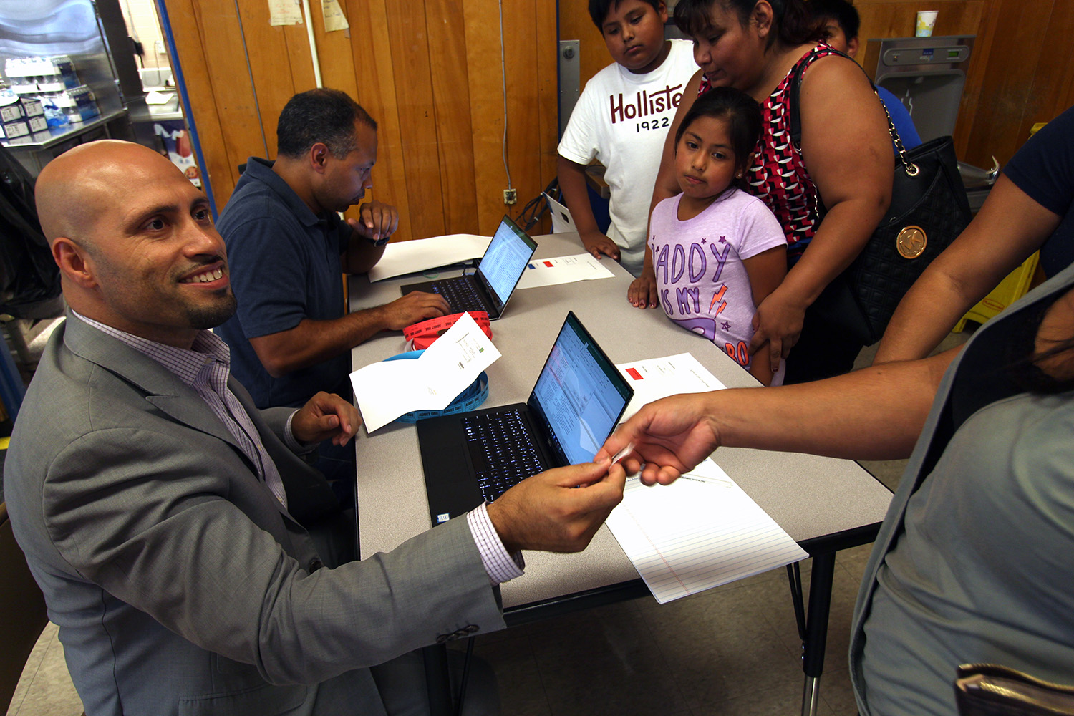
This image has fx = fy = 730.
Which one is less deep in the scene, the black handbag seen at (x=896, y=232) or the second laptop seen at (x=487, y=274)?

black handbag

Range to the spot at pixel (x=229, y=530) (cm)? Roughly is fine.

73

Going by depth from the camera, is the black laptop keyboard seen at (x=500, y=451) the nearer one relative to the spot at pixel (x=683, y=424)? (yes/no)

No

